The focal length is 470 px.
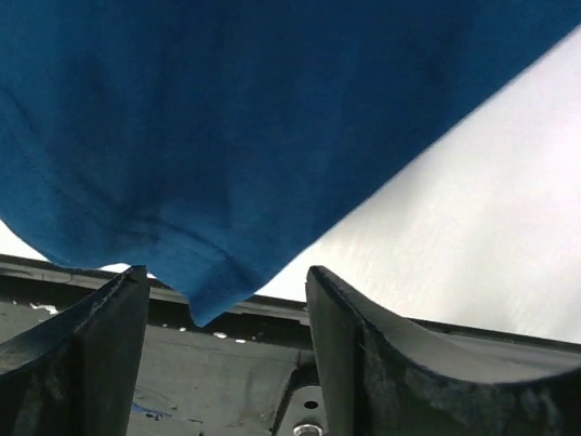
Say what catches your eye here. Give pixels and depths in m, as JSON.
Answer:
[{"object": "rounded sleeve", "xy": [91, 117], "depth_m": 0.136}]

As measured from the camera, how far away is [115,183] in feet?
0.488

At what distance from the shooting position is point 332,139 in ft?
0.470

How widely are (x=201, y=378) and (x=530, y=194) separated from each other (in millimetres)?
150

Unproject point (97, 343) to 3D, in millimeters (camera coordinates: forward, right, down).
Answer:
(89, -39, 25)

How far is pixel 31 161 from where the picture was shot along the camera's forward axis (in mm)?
143

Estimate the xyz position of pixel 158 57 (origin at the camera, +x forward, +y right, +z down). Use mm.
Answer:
(125, -36, -44)

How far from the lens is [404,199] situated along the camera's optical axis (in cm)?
16.0

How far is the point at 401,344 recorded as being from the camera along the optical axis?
8.6 cm

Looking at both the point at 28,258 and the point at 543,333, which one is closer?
the point at 28,258

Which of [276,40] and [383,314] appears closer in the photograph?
[383,314]

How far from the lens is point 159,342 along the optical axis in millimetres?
195

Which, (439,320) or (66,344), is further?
(439,320)

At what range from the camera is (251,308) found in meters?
0.190

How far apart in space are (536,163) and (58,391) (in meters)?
0.146

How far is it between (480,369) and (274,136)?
3.54 inches

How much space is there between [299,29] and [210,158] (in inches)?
1.82

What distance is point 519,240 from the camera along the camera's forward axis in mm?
171
